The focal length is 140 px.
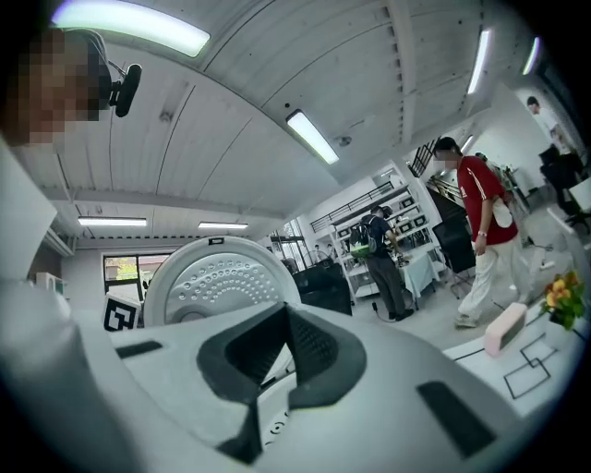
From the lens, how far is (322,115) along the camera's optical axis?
1.50 metres

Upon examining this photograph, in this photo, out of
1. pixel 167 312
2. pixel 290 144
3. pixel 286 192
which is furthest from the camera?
pixel 286 192

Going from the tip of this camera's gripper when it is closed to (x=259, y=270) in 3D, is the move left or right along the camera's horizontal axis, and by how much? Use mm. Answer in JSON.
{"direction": "left", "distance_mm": 52}

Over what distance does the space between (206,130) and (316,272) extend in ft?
6.18

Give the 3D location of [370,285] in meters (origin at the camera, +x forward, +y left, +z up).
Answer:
(2.915, -1.956, -1.167)

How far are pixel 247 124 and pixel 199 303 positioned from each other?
188.4cm

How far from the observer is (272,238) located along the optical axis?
4.81 metres

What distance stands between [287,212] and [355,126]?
2.87m

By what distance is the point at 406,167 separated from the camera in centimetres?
233.5

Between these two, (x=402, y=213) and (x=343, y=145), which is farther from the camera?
(x=402, y=213)

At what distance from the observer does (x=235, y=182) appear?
227.6 cm

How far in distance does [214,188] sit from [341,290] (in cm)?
244.7

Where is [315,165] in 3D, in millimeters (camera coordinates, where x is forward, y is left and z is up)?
(2508, -529, 1352)

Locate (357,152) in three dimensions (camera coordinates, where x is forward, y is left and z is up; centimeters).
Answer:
(243.1, -142.6, 169.2)

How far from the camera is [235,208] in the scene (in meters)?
2.97

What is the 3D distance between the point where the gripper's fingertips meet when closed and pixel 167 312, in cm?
18.7

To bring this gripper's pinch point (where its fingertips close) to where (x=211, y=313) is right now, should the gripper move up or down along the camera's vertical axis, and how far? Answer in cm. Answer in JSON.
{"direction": "down", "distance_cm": 7.4}

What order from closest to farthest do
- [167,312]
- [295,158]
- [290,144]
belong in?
[167,312] < [290,144] < [295,158]

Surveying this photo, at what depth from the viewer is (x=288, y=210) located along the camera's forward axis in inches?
158.27

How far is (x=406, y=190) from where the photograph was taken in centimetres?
235.1

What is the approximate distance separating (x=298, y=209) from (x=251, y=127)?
276.6cm

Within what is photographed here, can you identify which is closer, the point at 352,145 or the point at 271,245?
the point at 352,145

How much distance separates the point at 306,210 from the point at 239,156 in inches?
102.65

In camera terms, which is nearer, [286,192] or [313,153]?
[313,153]

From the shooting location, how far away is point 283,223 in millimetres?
4379

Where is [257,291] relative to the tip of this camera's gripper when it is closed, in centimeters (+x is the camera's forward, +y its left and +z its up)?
(15.8, 5.4, -5.9)

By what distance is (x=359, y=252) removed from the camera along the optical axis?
1606 millimetres
